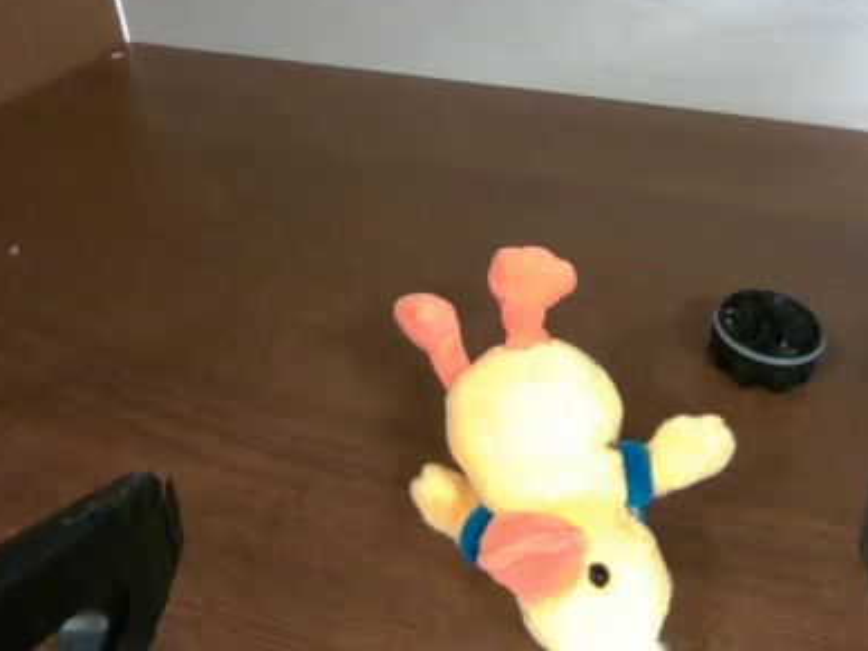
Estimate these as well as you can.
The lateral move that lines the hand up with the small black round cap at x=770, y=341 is 12 cm right.
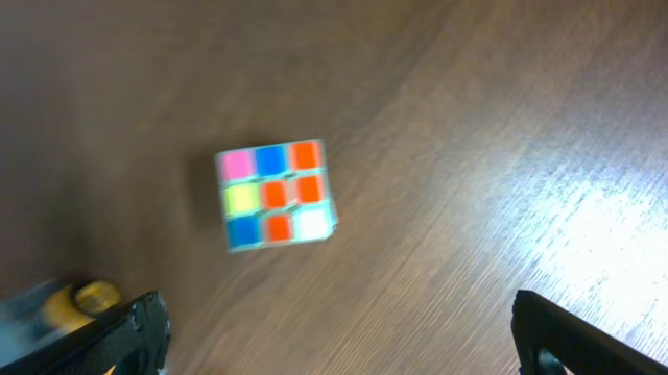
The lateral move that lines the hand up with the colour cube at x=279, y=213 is 3 cm left.
